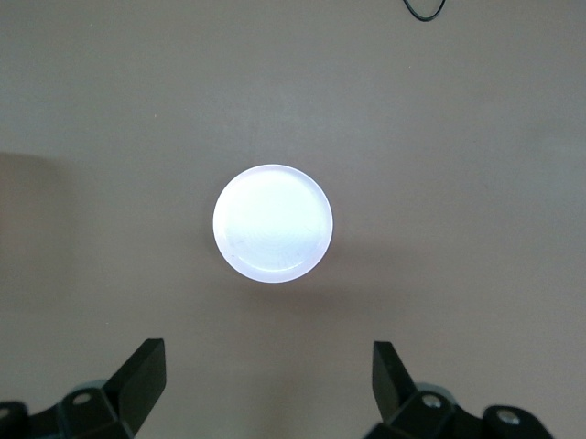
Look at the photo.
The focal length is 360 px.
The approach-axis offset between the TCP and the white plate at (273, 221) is 0.40 m.
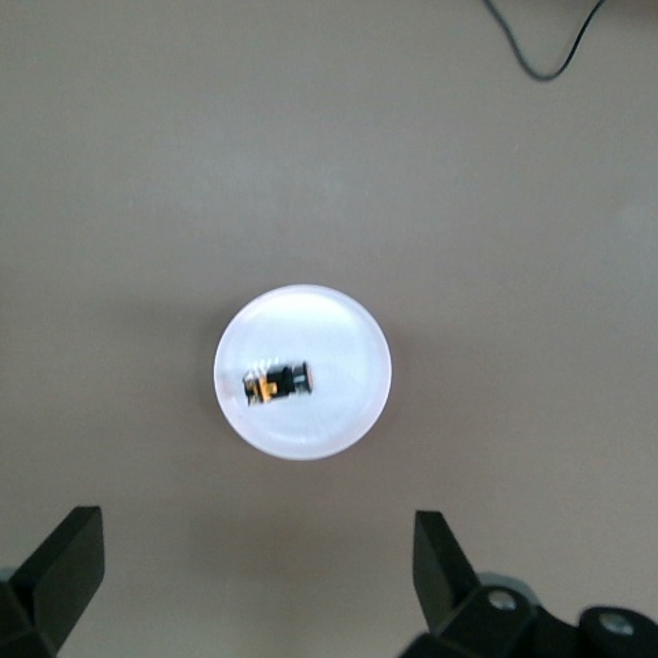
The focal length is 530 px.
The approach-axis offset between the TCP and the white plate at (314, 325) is 0.40 m.
